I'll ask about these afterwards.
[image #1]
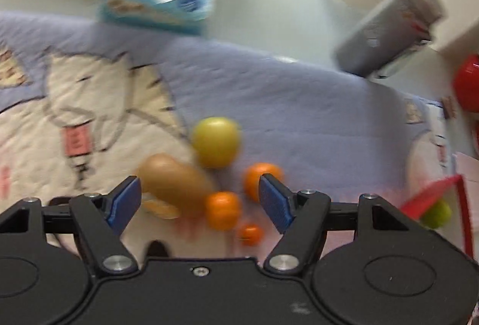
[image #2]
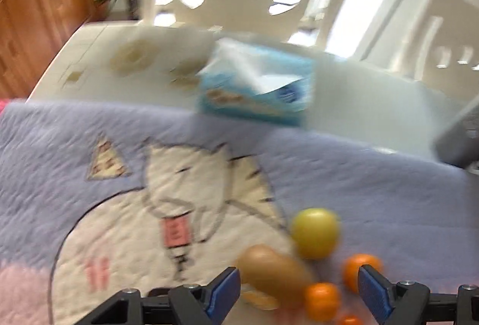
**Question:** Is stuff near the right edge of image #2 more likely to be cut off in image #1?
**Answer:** no

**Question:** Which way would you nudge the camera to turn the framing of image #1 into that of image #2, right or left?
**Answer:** left

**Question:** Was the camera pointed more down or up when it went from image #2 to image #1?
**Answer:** down

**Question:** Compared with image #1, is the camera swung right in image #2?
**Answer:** no

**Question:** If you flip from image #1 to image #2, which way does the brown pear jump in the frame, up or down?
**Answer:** down

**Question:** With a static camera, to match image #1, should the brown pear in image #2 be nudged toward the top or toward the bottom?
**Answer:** toward the top

